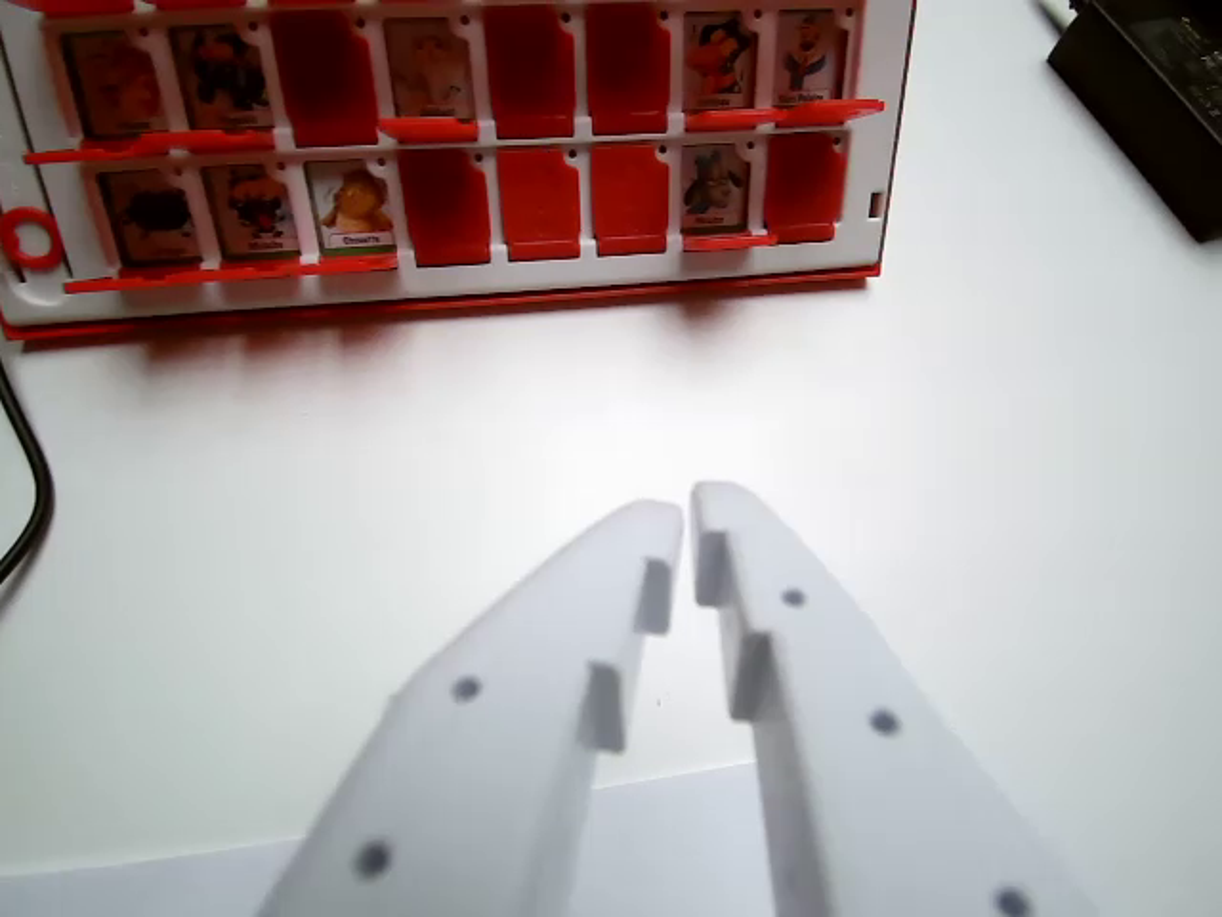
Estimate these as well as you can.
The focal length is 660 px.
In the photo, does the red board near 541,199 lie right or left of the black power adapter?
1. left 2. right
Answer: 1
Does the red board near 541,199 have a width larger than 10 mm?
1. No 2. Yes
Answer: 2
